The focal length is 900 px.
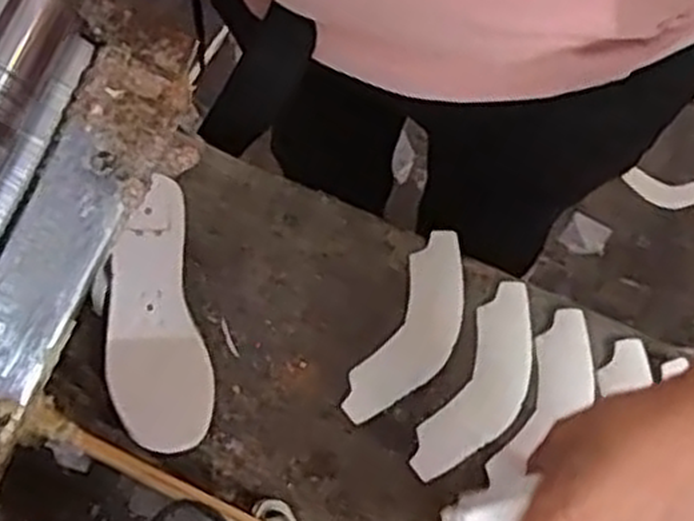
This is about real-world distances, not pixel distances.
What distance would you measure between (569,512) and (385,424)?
138mm

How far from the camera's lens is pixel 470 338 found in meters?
0.506

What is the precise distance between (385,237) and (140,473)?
0.614 feet

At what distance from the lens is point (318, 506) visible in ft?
1.579

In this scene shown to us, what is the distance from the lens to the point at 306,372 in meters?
0.495

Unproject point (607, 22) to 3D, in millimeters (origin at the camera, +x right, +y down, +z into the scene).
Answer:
(99, -91, 344)

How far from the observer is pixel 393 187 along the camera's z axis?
102.4cm

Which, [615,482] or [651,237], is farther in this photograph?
[651,237]

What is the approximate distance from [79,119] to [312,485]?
0.852 ft

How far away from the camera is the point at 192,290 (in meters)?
0.504

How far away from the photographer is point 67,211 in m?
0.297

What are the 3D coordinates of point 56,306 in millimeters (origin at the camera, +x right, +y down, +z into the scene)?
(-96, 15, 293)

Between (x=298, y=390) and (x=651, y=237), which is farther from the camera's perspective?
(x=651, y=237)

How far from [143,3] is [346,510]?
1.025m

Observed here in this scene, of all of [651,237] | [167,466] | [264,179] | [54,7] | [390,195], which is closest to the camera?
[54,7]

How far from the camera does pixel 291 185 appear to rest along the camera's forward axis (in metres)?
0.523

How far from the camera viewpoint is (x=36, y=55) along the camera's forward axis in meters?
0.275

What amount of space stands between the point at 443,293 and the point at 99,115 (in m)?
0.258

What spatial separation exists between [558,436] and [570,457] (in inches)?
0.87

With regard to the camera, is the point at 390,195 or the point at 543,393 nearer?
the point at 543,393

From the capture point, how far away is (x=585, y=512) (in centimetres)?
37.4

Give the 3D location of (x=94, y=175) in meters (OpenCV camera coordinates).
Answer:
(-0.086, -0.029, 0.300)

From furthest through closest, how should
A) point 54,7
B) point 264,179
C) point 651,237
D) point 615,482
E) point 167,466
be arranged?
point 651,237 > point 264,179 > point 167,466 > point 615,482 > point 54,7
